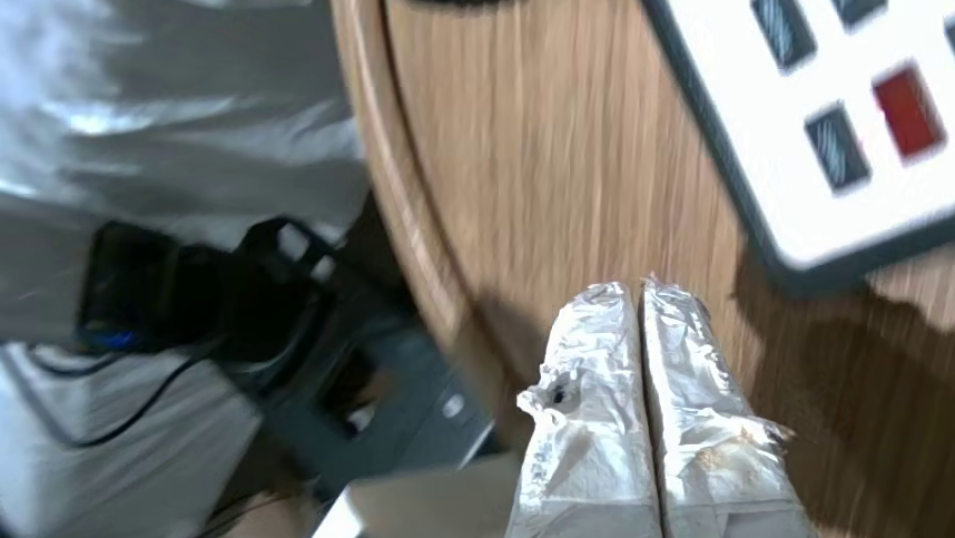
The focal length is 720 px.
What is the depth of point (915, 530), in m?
0.16
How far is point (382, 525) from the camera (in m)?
0.25
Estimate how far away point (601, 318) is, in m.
0.11
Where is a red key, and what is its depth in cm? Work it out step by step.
Pixel: (903, 110)
Endpoints: (892, 74), (924, 151)
Apparent size = sqrt((924 - 892)^2 + (151 - 74)^2) = 83 px
True size ≈ 1.2 cm
Depth = focal length * true size / apparent size = 720 * 1.2 / 83 = 10.4 cm
